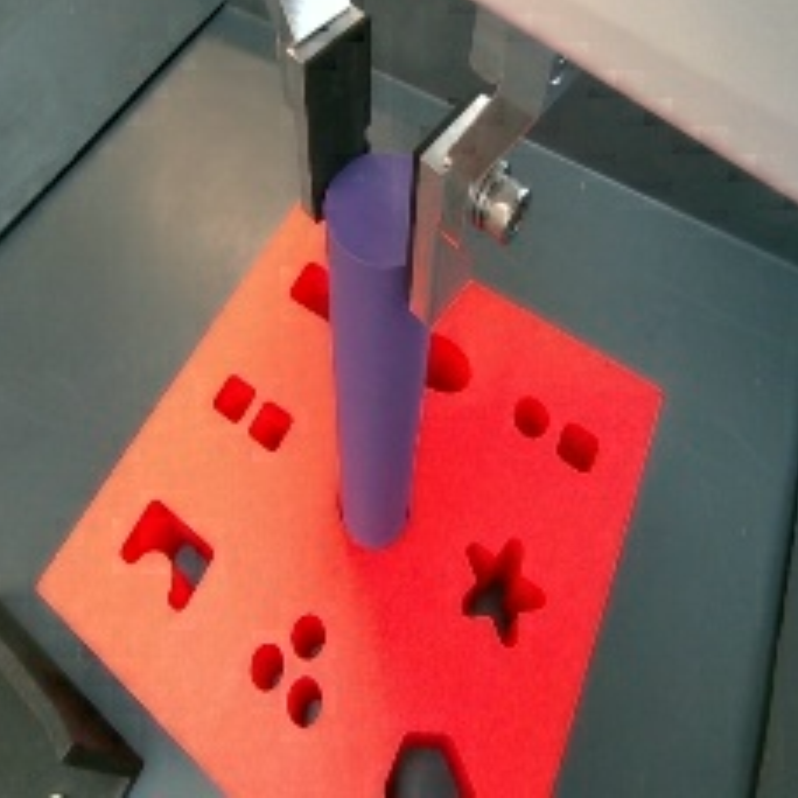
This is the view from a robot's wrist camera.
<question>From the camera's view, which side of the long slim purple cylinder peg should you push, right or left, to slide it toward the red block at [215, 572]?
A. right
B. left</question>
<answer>A</answer>
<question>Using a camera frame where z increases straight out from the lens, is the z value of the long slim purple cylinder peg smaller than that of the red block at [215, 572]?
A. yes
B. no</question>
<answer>A</answer>
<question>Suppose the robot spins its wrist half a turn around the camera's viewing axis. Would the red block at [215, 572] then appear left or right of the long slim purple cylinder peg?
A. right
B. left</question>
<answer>A</answer>
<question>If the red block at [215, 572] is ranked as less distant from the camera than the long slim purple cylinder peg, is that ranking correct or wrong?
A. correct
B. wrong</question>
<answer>B</answer>
